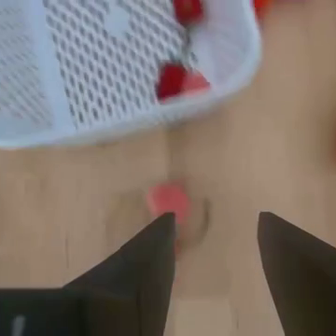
Before approaching the white tupperware at <9, 85>, the arm must first move 14.0 centimeters to the left and 3.7 centimeters up.
Along the gripper's pointing direction, the white tupperware at <9, 85> lies ahead of the fingertips by 12.3 centimeters.
